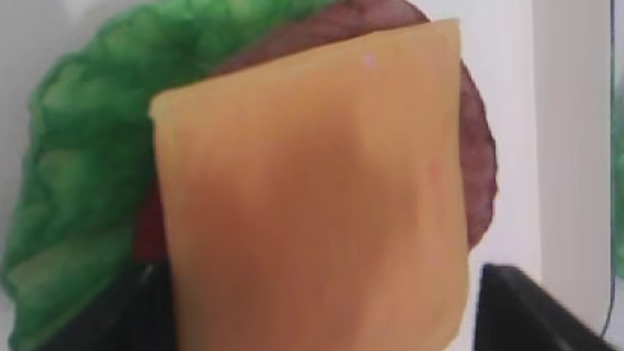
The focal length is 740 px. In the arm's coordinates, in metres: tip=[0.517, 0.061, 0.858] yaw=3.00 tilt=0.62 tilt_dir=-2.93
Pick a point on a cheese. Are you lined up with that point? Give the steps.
Cheese: at (307, 276)
Spot straight below the gripper: (275, 261)
Error right in the image: about 0.009 m
Error up in the image: about -0.005 m
Image right, in the arm's axes = (cos(yaw), sin(yaw)) = (cos(3.00), sin(3.00)) = (-0.990, 0.141)
Image up, in the arm's axes = (-sin(yaw), cos(yaw)) = (-0.141, -0.990)
Move = error right * image right + error up * image up = 0.009 * (-0.990, 0.141) + (-0.005) * (-0.141, -0.990) = (-0.008, 0.006) m
Goal = tip + move = (0.517, 0.061) + (-0.008, 0.006) = (0.509, 0.067) m
Distance to move = sqrt((-0.008)^2 + 0.006^2) = 0.010 m
Lined up (within 0.02 m)? 0.010 < 0.02, so yes
